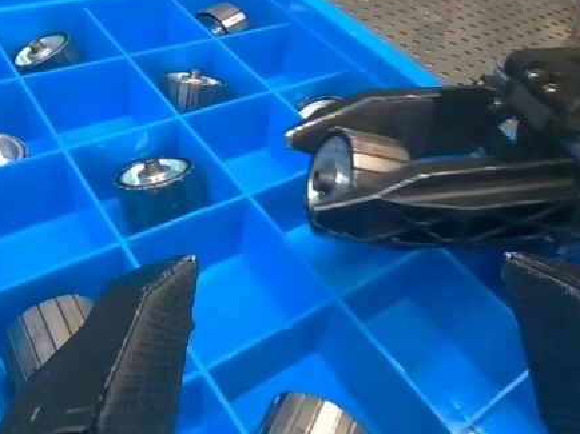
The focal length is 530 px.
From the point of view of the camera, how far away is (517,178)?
0.15 metres

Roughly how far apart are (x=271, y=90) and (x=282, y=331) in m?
0.14

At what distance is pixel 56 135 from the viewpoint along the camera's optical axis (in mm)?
217

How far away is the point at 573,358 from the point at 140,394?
0.06 metres

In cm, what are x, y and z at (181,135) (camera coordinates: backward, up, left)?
(-23.8, 3.7, 5.0)

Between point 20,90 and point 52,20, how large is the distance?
0.214 ft

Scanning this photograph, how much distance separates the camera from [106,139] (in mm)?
220

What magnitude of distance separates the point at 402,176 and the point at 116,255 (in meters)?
0.10

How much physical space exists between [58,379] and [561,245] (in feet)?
0.49

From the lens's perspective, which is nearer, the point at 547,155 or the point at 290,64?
the point at 547,155

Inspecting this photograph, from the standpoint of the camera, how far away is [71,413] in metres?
0.06

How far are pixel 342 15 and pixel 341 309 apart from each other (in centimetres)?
18.6

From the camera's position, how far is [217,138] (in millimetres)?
257

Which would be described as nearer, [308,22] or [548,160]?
[548,160]

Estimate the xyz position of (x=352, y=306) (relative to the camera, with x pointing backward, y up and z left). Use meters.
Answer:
(-0.192, -0.033, -0.023)

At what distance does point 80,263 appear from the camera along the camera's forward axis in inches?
6.88

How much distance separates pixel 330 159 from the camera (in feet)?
0.55

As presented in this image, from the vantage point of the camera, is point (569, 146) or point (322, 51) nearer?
point (569, 146)

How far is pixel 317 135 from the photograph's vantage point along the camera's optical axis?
0.575ft

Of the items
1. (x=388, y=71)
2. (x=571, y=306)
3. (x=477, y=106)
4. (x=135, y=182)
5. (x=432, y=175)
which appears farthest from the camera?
(x=388, y=71)

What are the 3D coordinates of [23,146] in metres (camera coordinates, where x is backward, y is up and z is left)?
(-0.225, 0.031, 0.115)

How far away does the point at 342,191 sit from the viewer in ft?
0.51

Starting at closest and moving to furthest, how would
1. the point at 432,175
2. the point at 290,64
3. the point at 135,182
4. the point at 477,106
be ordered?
1. the point at 432,175
2. the point at 477,106
3. the point at 135,182
4. the point at 290,64
